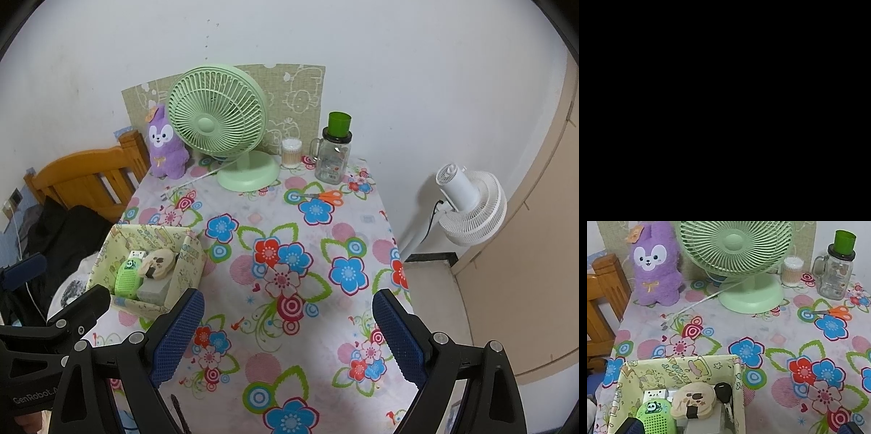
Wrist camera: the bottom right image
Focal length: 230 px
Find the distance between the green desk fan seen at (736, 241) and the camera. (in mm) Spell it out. three hundred sixty-one millimetres
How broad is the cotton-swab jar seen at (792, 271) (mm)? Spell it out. sixty-three millimetres
